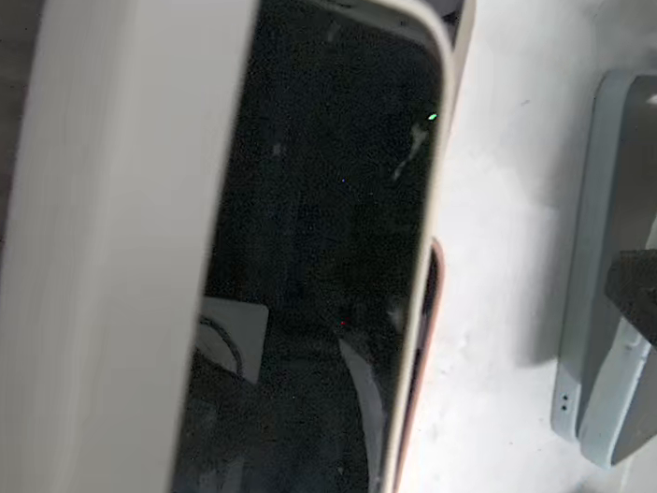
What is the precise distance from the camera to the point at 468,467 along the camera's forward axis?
23.0cm

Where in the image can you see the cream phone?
[314,300]

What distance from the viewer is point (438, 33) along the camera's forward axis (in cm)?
11.6

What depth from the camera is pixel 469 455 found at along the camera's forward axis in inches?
9.04

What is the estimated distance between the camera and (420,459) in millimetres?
204

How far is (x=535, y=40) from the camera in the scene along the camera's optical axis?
0.19 m

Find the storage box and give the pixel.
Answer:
[102,242]

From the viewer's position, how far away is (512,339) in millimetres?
232

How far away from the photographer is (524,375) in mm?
246

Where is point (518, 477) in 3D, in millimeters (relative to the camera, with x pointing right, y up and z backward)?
(76, -90, -265)

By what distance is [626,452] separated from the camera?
0.827ft

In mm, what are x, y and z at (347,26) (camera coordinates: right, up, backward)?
(2, 32, -104)
